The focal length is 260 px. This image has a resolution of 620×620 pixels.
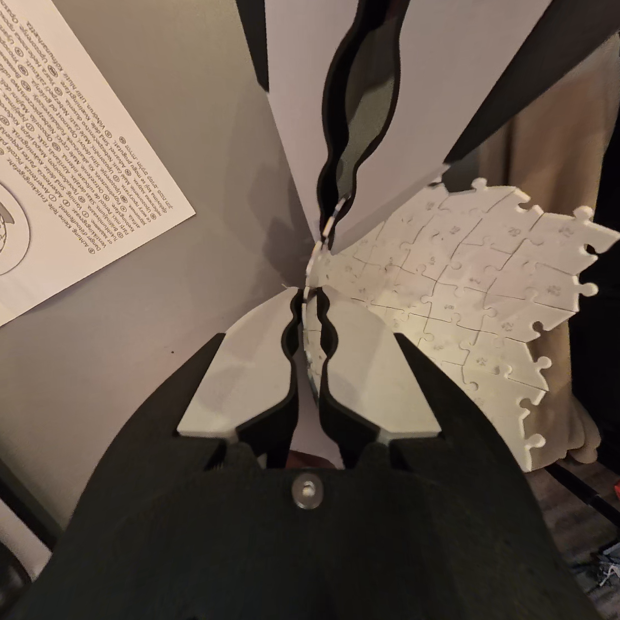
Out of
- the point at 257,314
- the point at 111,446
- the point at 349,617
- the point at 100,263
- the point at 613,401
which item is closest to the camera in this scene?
the point at 349,617

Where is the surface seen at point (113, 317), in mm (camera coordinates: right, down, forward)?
(-108, 4, 143)

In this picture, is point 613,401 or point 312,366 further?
point 613,401

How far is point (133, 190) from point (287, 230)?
0.08m

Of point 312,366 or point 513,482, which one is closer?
point 513,482

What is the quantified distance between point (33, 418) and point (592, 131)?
394 millimetres

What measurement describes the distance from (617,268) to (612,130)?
3.99 inches

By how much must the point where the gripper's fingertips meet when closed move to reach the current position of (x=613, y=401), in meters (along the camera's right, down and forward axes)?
(0.251, 0.086, 0.073)

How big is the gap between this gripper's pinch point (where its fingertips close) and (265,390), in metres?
0.08

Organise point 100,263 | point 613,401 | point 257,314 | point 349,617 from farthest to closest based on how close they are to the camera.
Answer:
point 613,401 → point 100,263 → point 257,314 → point 349,617

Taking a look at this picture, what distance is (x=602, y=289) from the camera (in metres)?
0.19

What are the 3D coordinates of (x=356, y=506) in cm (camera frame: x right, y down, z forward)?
(0.8, 3.5, 4.7)

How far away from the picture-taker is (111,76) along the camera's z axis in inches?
4.53

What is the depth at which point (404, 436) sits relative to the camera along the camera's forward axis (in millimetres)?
62

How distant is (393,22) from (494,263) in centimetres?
13.5

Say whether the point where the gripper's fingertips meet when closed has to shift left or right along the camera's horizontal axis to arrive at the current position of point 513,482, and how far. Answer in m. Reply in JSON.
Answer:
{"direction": "right", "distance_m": 0.042}

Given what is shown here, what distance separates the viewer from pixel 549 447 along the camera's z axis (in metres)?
0.27

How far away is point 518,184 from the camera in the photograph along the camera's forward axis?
0.19 metres

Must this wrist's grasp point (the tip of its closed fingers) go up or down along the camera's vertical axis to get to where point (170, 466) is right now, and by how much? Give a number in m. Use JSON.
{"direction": "down", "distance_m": 0.044}

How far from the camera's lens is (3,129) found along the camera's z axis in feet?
0.36

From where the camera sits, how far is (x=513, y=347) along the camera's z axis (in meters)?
0.14

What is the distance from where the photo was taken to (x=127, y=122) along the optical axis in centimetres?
12.1

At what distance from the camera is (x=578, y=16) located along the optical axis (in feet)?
0.15

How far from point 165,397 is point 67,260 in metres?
0.11

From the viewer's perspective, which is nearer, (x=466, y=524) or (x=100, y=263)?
(x=466, y=524)

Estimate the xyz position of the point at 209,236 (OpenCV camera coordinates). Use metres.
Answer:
(-0.055, -0.041, 0.143)

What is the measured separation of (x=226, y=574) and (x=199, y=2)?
0.20 meters
